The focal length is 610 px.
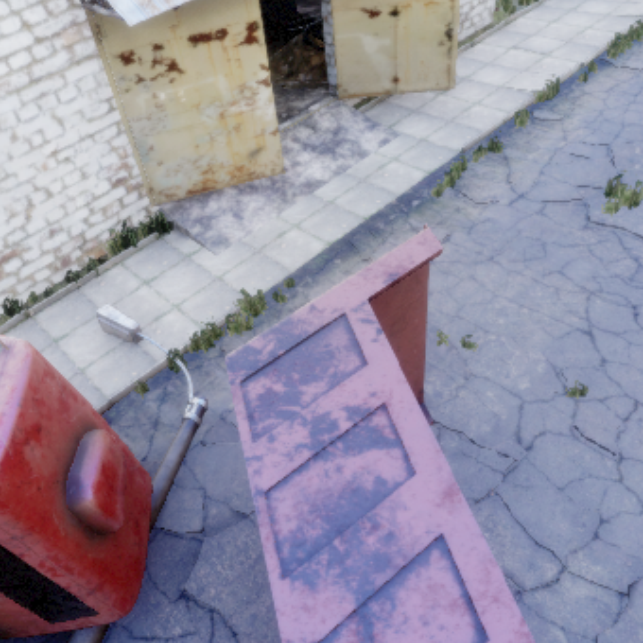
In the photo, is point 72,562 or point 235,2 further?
point 235,2

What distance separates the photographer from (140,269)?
11621 millimetres

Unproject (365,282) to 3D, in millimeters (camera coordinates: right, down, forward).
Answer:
(409, -388, 6080)

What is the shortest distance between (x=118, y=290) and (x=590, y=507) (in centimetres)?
843

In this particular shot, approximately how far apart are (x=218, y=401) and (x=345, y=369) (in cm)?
428

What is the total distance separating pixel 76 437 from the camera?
6.06m

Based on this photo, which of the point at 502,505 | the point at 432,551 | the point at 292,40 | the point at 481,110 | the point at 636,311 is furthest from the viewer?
the point at 292,40

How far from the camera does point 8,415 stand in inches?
203

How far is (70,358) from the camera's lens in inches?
397

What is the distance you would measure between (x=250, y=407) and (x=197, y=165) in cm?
820

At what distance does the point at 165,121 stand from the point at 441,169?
579 centimetres

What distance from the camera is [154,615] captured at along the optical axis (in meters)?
7.03

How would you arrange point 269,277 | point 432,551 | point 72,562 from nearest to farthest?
point 432,551
point 72,562
point 269,277

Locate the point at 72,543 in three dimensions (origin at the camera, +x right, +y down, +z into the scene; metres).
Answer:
(-2.41, 2.13, 5.64)

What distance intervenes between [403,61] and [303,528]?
12501 millimetres

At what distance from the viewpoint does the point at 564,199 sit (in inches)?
464

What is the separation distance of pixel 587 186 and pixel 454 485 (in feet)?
30.7

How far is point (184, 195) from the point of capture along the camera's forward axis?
12466mm

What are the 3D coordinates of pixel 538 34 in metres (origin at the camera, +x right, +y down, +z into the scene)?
(5.84, -7.88, 17.16)

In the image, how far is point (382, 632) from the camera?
3865 millimetres

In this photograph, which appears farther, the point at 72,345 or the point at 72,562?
the point at 72,345

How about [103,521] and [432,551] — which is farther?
[103,521]

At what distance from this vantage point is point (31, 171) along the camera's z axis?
1014 centimetres
